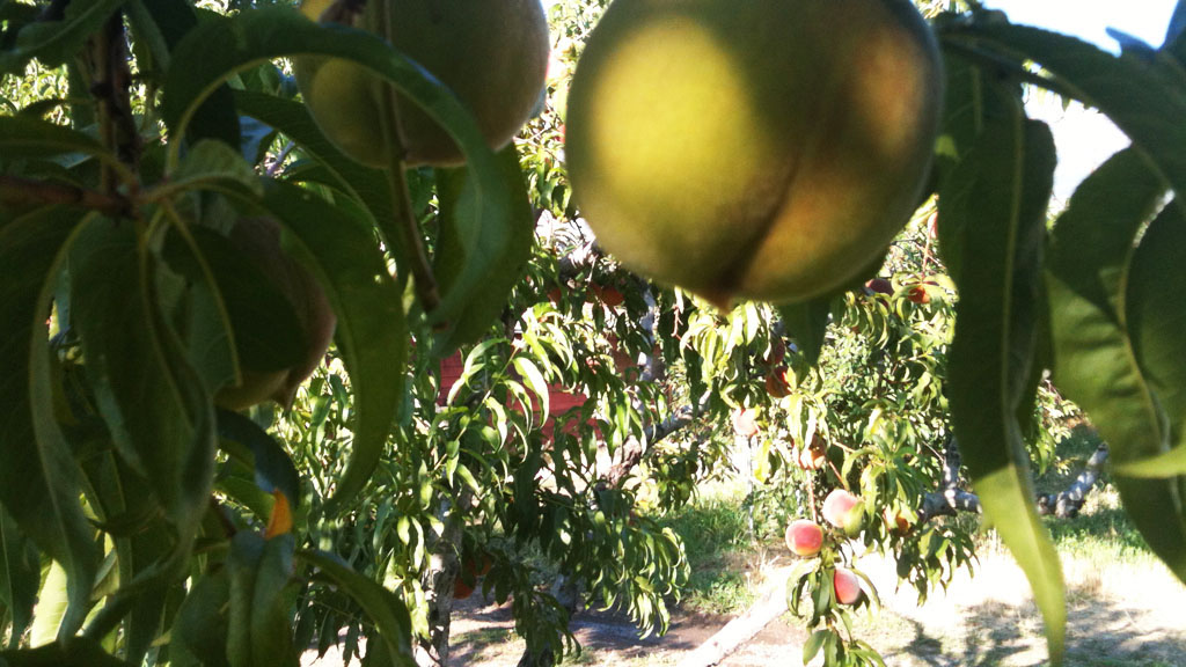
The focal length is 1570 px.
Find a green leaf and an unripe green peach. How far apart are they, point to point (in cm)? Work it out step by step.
Green leaf: at (1005, 338), depth ≈ 35.8 cm
Unripe green peach: at (302, 307), depth ≈ 46.9 cm
Difference in the image plane ≈ 18.1 cm
Depth difference = 46.9 - 35.8 = 11.1 cm
Straight-line distance = √(difference in the image plane² + depth difference²) = √(18.1² + 11.1²) = 21.2 cm
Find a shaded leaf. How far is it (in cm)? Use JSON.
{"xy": [356, 319], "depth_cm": 41.7}
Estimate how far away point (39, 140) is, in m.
0.409
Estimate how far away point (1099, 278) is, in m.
0.375
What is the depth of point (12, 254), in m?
0.428
